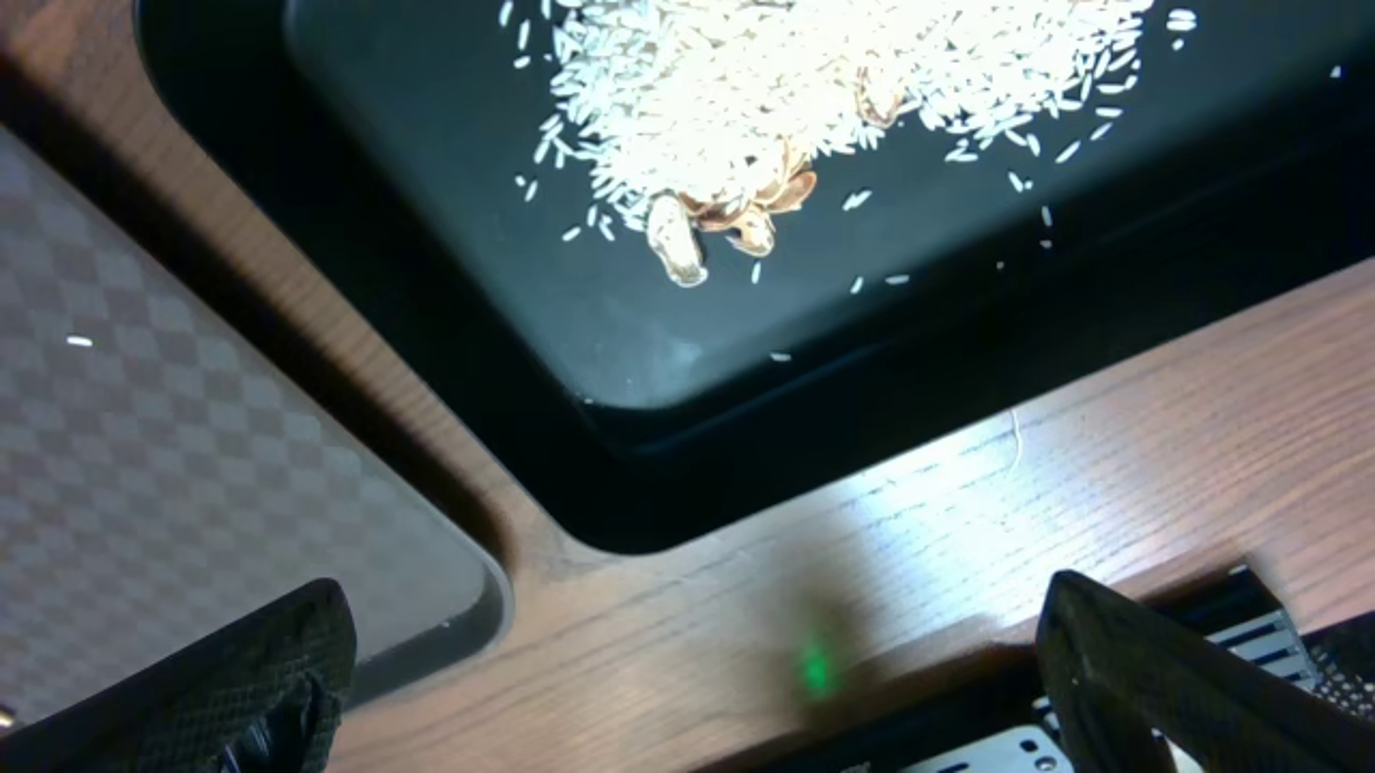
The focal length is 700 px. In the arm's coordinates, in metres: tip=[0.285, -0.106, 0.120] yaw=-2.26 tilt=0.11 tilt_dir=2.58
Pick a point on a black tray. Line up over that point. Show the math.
Black tray: at (359, 106)
Spot straight below the gripper: (677, 278)
Error right in the picture: about -0.083 m
Error up in the picture: about 0.048 m
Picture right, in the arm's axes = (cos(yaw), sin(yaw)) = (cos(-2.26), sin(-2.26)) = (-0.636, -0.772)
Picture up, in the arm's axes = (-sin(yaw), cos(yaw)) = (0.772, -0.636)
Move = error right * picture right + error up * picture up = -0.083 * (-0.636, -0.772) + 0.048 * (0.772, -0.636) = (0.090, 0.034) m
Target = tip + move = (0.285, -0.106) + (0.090, 0.034) = (0.375, -0.072) m
Length of the move = sqrt(0.090^2 + 0.034^2) = 0.096 m
Lined up already (within 0.02 m)? 0.096 >= 0.02, so no
